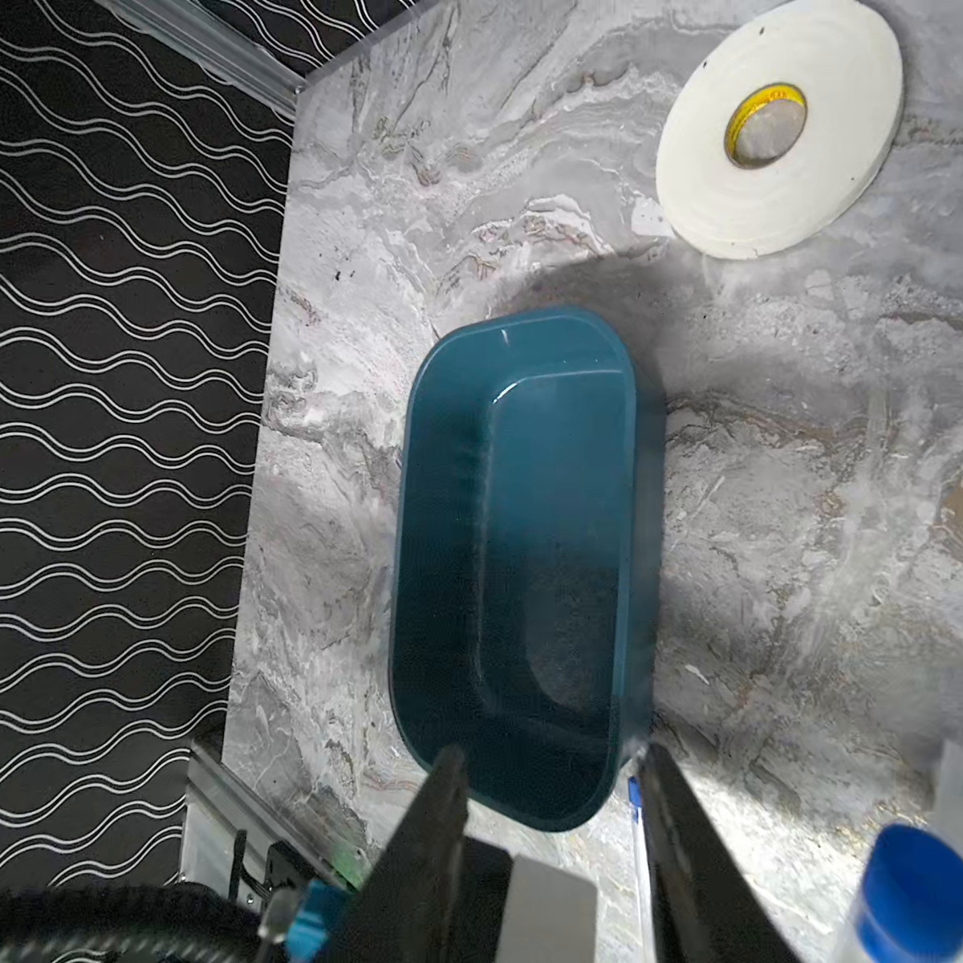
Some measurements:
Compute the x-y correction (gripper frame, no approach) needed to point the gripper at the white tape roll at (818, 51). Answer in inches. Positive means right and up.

+5.0, +5.6

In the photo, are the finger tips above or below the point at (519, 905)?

above

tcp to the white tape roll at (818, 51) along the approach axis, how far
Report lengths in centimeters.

26.4

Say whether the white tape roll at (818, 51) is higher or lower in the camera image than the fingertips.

higher

